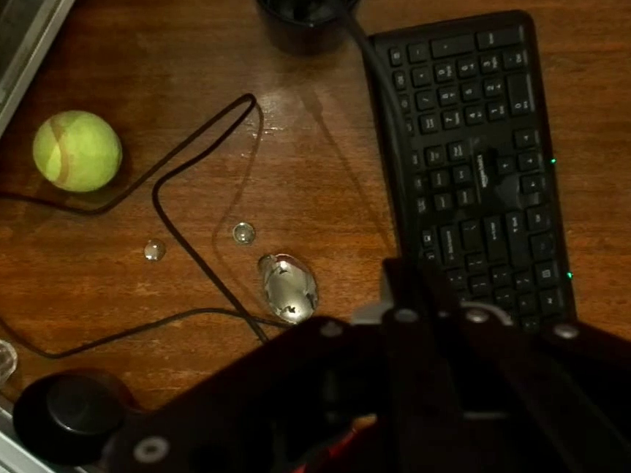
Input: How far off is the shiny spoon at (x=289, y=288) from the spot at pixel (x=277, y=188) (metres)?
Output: 0.087 metres.
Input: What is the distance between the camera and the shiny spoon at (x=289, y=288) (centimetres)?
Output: 44.7 centimetres.
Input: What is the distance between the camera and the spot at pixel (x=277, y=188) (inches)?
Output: 18.1 inches.
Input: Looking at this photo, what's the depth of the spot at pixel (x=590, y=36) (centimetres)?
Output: 45.2 centimetres.
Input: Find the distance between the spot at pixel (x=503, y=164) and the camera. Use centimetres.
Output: 44.2 centimetres.
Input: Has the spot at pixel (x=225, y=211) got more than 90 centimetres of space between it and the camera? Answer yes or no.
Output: No.
